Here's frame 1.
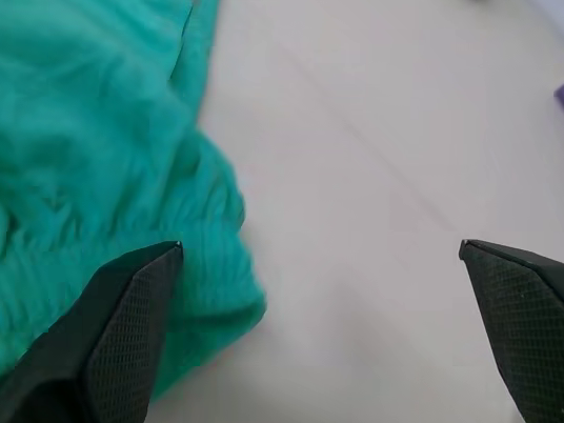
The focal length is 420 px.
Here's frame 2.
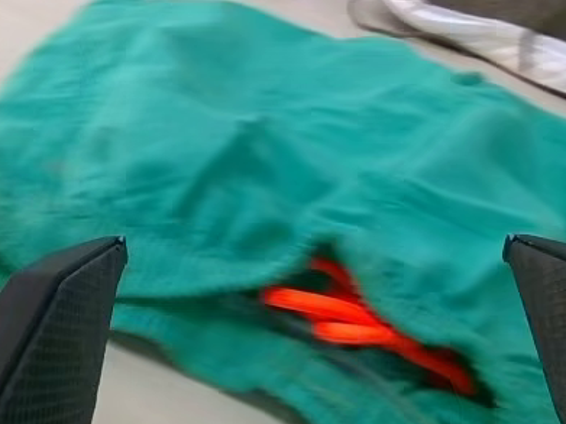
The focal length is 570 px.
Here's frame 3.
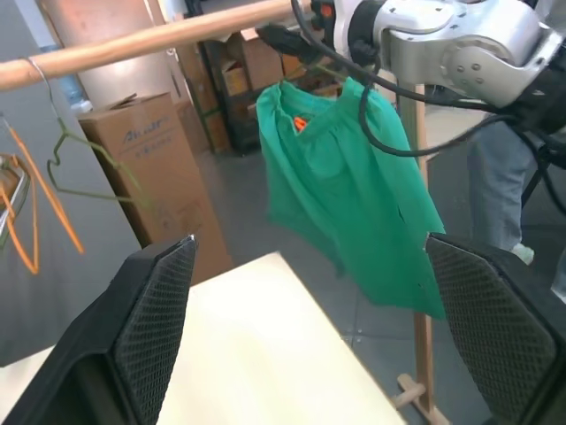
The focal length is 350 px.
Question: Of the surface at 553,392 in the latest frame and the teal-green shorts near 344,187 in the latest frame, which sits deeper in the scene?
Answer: It's the teal-green shorts near 344,187 in the latest frame.

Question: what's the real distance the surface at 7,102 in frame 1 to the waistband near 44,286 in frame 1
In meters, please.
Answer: That's roughly 0.049 m.

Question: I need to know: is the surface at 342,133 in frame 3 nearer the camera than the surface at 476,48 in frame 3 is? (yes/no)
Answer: no

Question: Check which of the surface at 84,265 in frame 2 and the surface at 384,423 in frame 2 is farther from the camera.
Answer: the surface at 384,423 in frame 2

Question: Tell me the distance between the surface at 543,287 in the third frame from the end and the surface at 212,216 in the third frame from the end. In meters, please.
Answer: Approximately 0.083 m.

